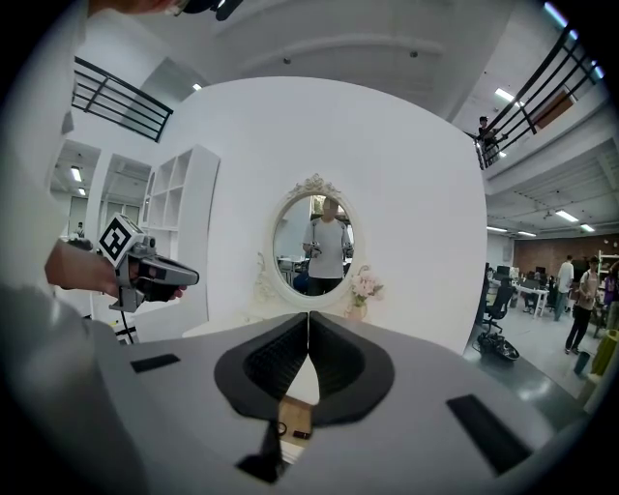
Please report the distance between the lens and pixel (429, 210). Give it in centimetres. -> 61
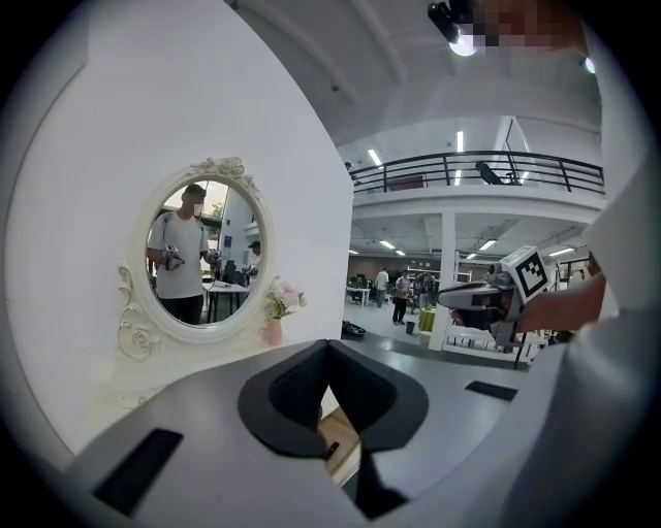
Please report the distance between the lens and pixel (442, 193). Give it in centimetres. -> 218
